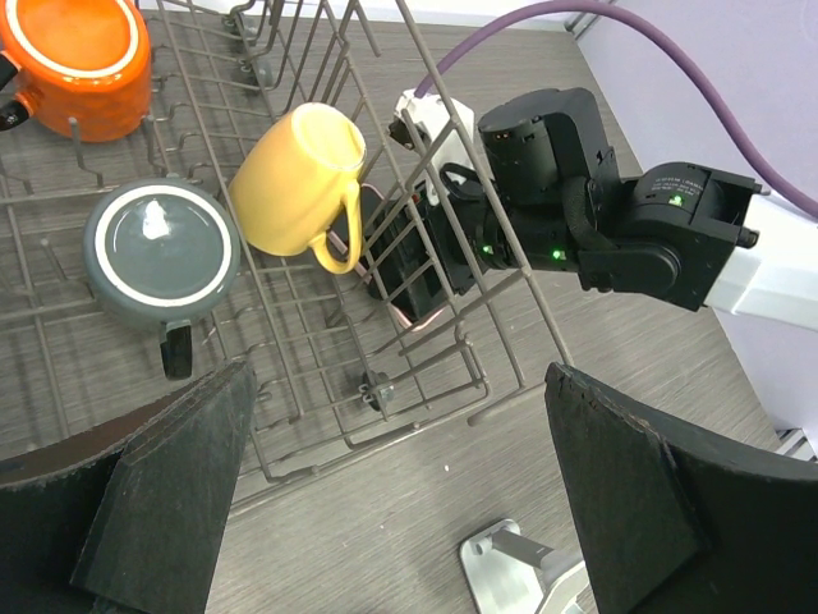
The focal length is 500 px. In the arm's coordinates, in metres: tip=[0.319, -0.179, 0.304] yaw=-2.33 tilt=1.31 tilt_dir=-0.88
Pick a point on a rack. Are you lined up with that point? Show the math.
Rack: pixel (353, 383)
Going straight down, the gripper lands at: (256, 459)
Gap right in the image ≈ 0.084 m
Gap up in the image ≈ 0.076 m
Image right, in the arm's axes = (cos(yaw), sin(yaw)) = (cos(-2.33), sin(-2.33)) = (-0.688, -0.725)
Image up, in the arm's axes = (-sin(yaw), cos(yaw)) = (0.725, -0.688)
Move = gap right × image right + gap up × image up = 0.084 × (-0.688, -0.725) + 0.076 × (0.725, -0.688) = (-0.003, -0.113) m
Goal = tip + move = (0.319, -0.179) + (-0.003, -0.113) = (0.316, -0.292) m
Length of the move = √((-0.003)² + (-0.113)²) = 0.113 m
Lined up (within 0.02 m)? 0.113 ≥ 0.02, so no
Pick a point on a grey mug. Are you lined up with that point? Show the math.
Grey mug: pixel (160, 242)
Going straight down, the gripper lands at: (256, 459)
Gap right in the image ≈ -0.081 m
Gap up in the image ≈ 0.106 m
Image right, in the arm's axes = (cos(yaw), sin(yaw)) = (cos(-2.33), sin(-2.33)) = (-0.688, -0.725)
Image up, in the arm's axes = (-sin(yaw), cos(yaw)) = (0.725, -0.688)
Move = gap right × image right + gap up × image up = -0.081 × (-0.688, -0.725) + 0.106 × (0.725, -0.688) = (0.133, -0.014) m
Goal = tip + move = (0.319, -0.179) + (0.133, -0.014) = (0.452, -0.193) m
Length of the move = √(0.133² + (-0.014)²) = 0.134 m
Lined up (within 0.02 m)? 0.134 ≥ 0.02, so no
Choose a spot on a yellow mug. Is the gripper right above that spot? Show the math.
Yellow mug: pixel (294, 184)
Going straight down, the gripper lands at: (256, 459)
Gap right in the image ≈ -0.010 m (measured parallel to the ground, though from here the point appears right of the landing spot)
Gap up in the image ≈ 0.170 m
Image right, in the arm's axes = (cos(yaw), sin(yaw)) = (cos(-2.33), sin(-2.33)) = (-0.688, -0.725)
Image up, in the arm's axes = (-sin(yaw), cos(yaw)) = (0.725, -0.688)
Move = gap right × image right + gap up × image up = -0.010 × (-0.688, -0.725) + 0.170 × (0.725, -0.688) = (0.130, -0.110) m
Goal = tip + move = (0.319, -0.179) + (0.130, -0.110) = (0.449, -0.289) m
Length of the move = √(0.130² + (-0.110)²) = 0.170 m
Lined up (within 0.02 m)? 0.170 ≥ 0.02, so no
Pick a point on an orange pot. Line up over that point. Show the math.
Orange pot: pixel (78, 54)
Going straight down, the gripper lands at: (256, 459)
Gap right in the image ≈ -0.151 m
Gap up in the image ≈ 0.232 m
Image right, in the arm's axes = (cos(yaw), sin(yaw)) = (cos(-2.33), sin(-2.33)) = (-0.688, -0.725)
Image up, in the arm's axes = (-sin(yaw), cos(yaw)) = (0.725, -0.688)
Move = gap right × image right + gap up × image up = -0.151 × (-0.688, -0.725) + 0.232 × (0.725, -0.688) = (0.272, -0.050) m
Goal = tip + move = (0.319, -0.179) + (0.272, -0.050) = (0.591, -0.229) m
Length of the move = √(0.272² + (-0.050)²) = 0.277 m
Lined up already (within 0.02 m)? 0.277 ≥ 0.02, so no
